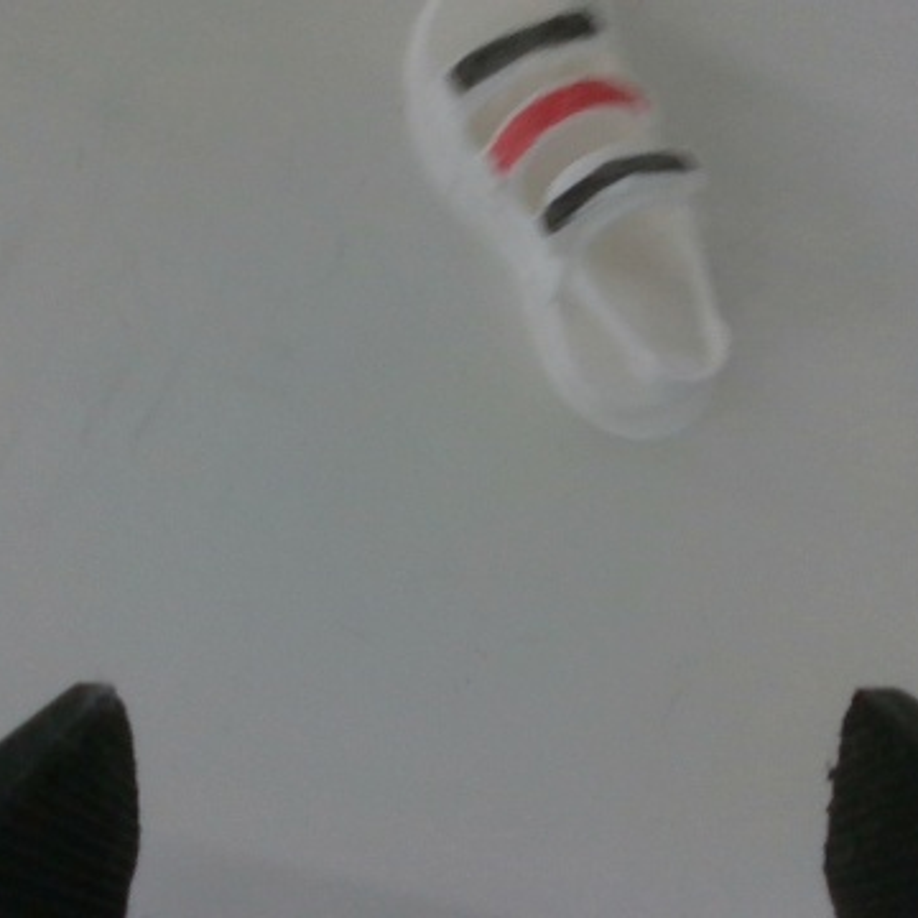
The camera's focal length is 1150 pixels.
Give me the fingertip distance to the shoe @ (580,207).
16.8 cm
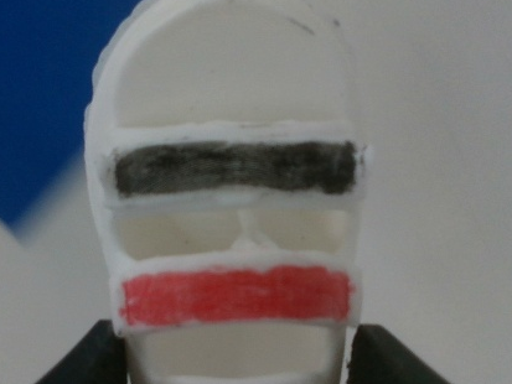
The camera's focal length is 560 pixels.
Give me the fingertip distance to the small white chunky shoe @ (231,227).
4.0 cm
